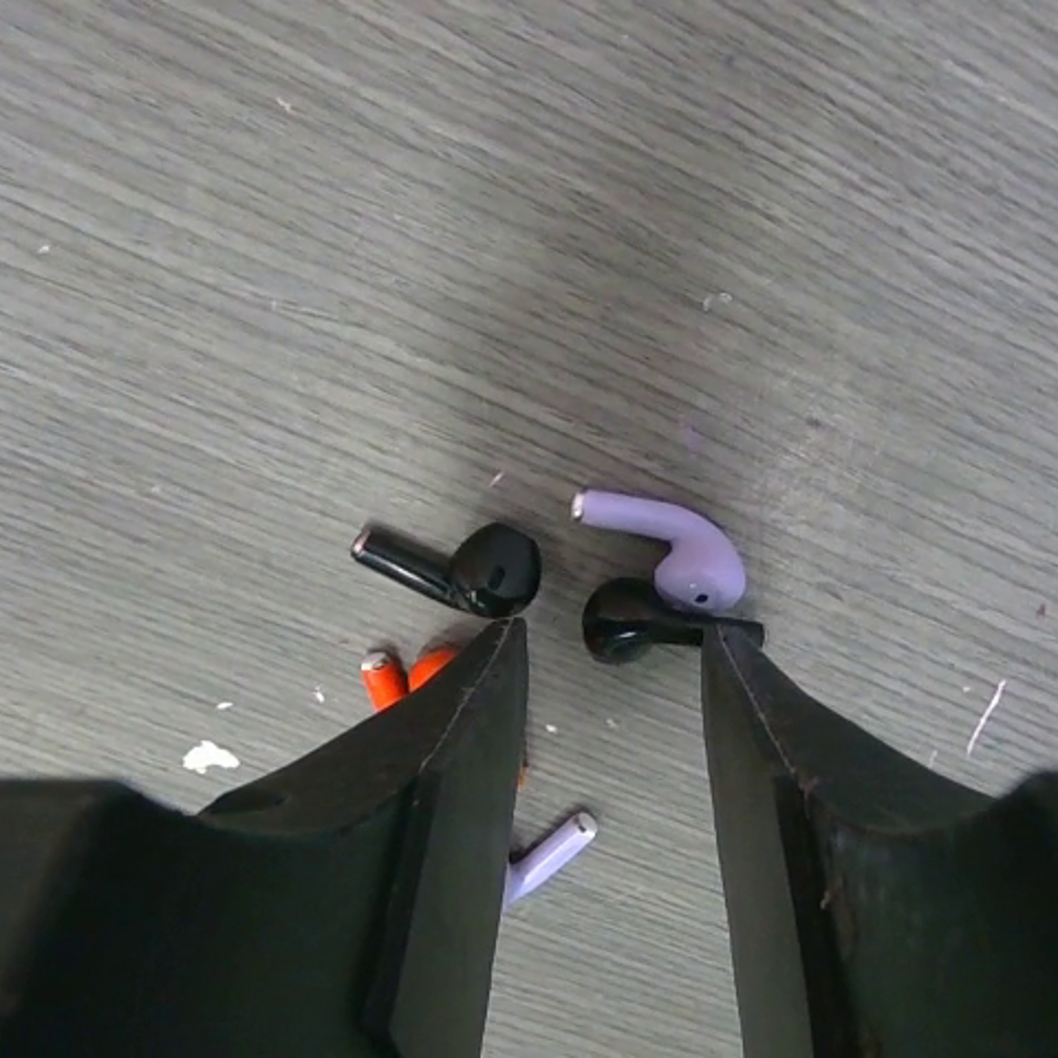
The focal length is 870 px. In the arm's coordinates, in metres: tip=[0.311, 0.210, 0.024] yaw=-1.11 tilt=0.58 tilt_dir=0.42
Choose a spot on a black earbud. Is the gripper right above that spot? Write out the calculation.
Black earbud: at (492, 571)
Spot straight below the gripper: (612, 633)
Gap right in the picture ≈ -0.020 m
Gap up in the picture ≈ 0.011 m
Picture right, in the arm's axes = (cos(yaw), sin(yaw)) = (cos(-1.11), sin(-1.11)) = (0.445, -0.896)
Picture up, in the arm's axes = (-sin(yaw), cos(yaw)) = (0.896, 0.445)
Move = gap right · picture right + gap up · picture up = -0.020 · (0.445, -0.896) + 0.011 · (0.896, 0.445) = (0.001, 0.023) m
New position = tip + move = (0.311, 0.210) + (0.001, 0.023) = (0.312, 0.233) m
Length of the move = √(0.001² + 0.023²) = 0.023 m
Lined up (within 0.02 m)? 0.023 ≥ 0.02, so no
